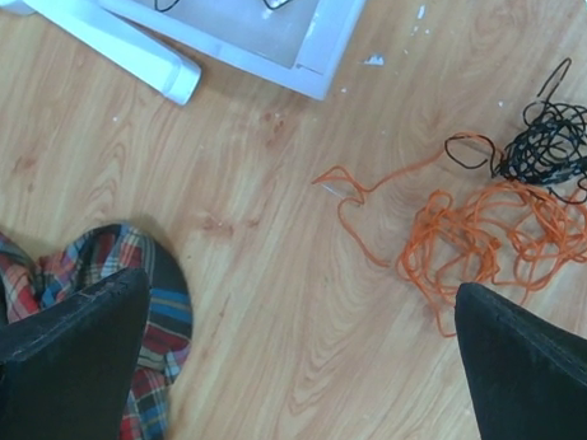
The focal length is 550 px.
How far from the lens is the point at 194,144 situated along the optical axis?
0.415 m

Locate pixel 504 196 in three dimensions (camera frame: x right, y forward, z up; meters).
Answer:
(0.136, 0.352, 0.015)

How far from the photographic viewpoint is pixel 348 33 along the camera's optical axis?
341 mm

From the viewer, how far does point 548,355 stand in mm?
91

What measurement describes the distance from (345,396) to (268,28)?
269 mm

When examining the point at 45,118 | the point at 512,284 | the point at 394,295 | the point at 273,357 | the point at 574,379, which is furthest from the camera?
the point at 45,118

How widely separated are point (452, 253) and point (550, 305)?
0.230 feet

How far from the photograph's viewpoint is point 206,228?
0.420 metres

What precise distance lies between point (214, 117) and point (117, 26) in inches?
3.76

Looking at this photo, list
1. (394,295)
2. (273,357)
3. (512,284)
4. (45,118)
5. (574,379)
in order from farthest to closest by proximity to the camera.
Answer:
1. (45,118)
2. (273,357)
3. (394,295)
4. (512,284)
5. (574,379)

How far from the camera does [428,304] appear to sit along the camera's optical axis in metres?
0.376

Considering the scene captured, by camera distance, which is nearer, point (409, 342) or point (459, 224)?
point (459, 224)

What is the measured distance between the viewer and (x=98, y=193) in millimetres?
446

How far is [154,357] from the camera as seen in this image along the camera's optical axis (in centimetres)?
42.3

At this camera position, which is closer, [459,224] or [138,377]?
[459,224]

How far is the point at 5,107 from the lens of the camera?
464 mm

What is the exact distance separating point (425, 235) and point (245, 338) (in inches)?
6.27

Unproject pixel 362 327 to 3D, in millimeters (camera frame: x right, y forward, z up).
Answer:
(49, 393, -77)

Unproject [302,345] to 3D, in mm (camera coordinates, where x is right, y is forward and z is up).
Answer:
(7, 408, -93)

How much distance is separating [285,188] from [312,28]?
11.5 centimetres

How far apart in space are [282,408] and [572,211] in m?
0.249

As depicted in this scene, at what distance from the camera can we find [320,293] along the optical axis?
39.9cm

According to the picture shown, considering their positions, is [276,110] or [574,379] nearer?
[574,379]
